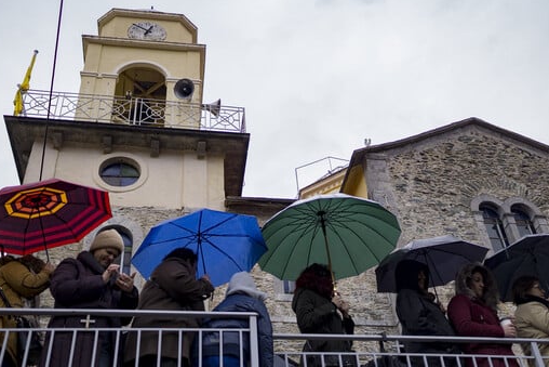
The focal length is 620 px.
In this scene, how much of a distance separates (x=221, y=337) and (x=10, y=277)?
1.85m

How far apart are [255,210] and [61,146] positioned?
4.06m

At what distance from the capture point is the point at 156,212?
11279 millimetres

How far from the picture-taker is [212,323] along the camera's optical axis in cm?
500

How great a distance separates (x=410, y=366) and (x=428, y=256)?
223 cm

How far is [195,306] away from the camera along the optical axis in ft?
16.5

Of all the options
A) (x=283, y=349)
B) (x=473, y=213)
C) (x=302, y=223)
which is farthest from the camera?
(x=473, y=213)

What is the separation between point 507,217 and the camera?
11414 mm

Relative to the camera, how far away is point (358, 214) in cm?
671

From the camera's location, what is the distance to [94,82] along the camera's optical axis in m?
14.4

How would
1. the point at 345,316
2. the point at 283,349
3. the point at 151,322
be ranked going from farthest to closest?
the point at 283,349 → the point at 345,316 → the point at 151,322

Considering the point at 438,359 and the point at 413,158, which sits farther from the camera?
the point at 413,158

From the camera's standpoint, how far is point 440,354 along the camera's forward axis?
517 cm

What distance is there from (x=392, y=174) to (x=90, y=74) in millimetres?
7505

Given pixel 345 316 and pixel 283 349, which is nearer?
pixel 345 316

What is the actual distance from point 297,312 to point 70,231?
2413mm

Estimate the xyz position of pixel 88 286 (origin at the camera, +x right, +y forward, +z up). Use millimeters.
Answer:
(-1436, 4808, -791)

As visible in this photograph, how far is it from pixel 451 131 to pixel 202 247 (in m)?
8.13

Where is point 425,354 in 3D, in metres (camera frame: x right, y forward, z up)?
(1.27, 5.16, -1.43)

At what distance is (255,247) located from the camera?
6.30 meters

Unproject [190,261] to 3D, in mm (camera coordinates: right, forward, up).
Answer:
(-696, 5164, -648)

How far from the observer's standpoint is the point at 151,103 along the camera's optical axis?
14486mm

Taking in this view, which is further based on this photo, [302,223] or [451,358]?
[302,223]
